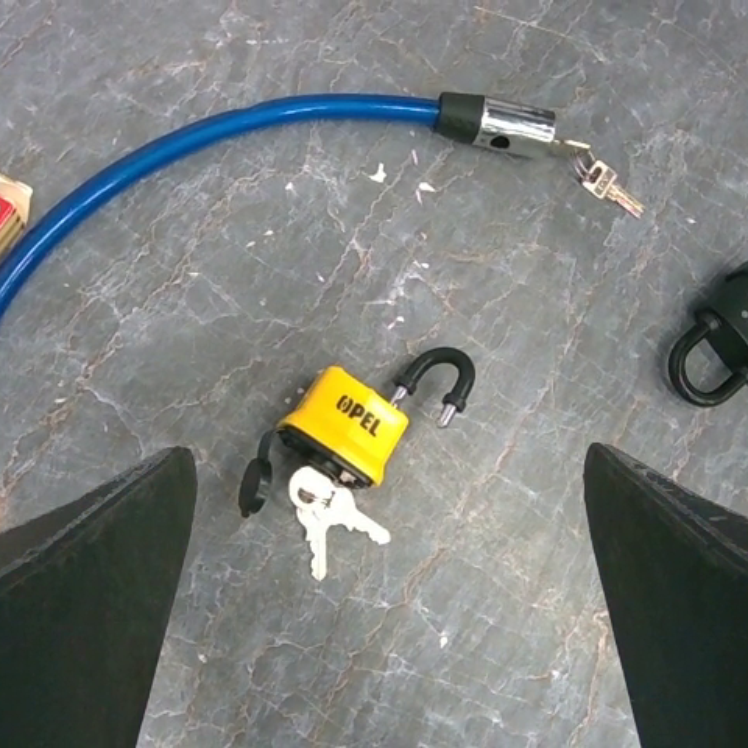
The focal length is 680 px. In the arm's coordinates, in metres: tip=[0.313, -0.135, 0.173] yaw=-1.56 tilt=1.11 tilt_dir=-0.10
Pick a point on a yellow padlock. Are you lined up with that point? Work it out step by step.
Yellow padlock: pixel (345, 423)
Spot straight below the gripper: (317, 490)
Error right in the image ≈ 0.010 m
Error up in the image ≈ 0.028 m
Image right, in the arm's axes = (cos(yaw), sin(yaw)) = (cos(-1.56), sin(-1.56)) = (0.011, -1.000)
Image up, in the arm's axes = (-sin(yaw), cos(yaw)) = (1.000, 0.011)
Move = error right · image right + error up · image up = 0.010 · (0.011, -1.000) + 0.028 · (1.000, 0.011) = (0.028, -0.010) m
Target = tip + move = (0.313, -0.135) + (0.028, -0.010) = (0.341, -0.145) m
Distance to move = √(0.028² + (-0.010)²) = 0.030 m
Lined up (within 0.02 m)? 0.030 ≥ 0.02, so no
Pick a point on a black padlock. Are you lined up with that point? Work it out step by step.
Black padlock: pixel (745, 328)
Spot straight below the gripper: (317, 490)
Error right in the image ≈ 0.223 m
Error up in the image ≈ 0.084 m
Image right, in the arm's axes = (cos(yaw), sin(yaw)) = (cos(-1.56), sin(-1.56)) = (0.011, -1.000)
Image up, in the arm's axes = (-sin(yaw), cos(yaw)) = (1.000, 0.011)
Move = error right · image right + error up · image up = 0.223 · (0.011, -1.000) + 0.084 · (1.000, 0.011) = (0.086, -0.222) m
Target = tip + move = (0.313, -0.135) + (0.086, -0.222) = (0.399, -0.357) m
Distance to move = √(0.086² + (-0.222)²) = 0.238 m
Lined up (within 0.02 m)? 0.238 ≥ 0.02, so no
